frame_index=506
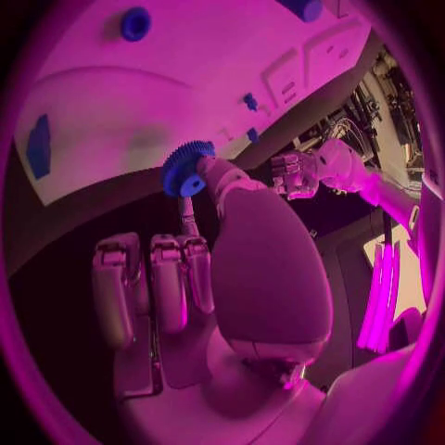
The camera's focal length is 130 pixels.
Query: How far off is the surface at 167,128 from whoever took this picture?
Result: Approx. 116 mm.
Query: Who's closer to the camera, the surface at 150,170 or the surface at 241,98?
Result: The surface at 241,98.
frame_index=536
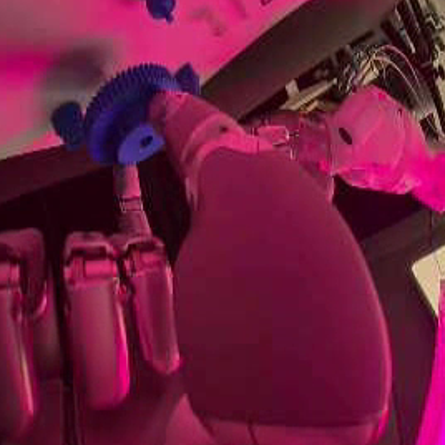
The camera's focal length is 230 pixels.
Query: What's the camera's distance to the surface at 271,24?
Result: Approx. 193 mm.
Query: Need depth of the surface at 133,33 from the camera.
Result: Approx. 105 mm.
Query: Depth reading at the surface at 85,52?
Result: Approx. 92 mm.
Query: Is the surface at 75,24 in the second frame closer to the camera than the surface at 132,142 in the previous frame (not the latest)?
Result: Yes.
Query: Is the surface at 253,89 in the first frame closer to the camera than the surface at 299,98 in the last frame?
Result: Yes.
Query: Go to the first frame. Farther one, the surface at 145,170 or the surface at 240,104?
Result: The surface at 145,170.
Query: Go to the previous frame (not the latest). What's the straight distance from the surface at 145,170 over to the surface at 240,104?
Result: Approx. 161 mm.
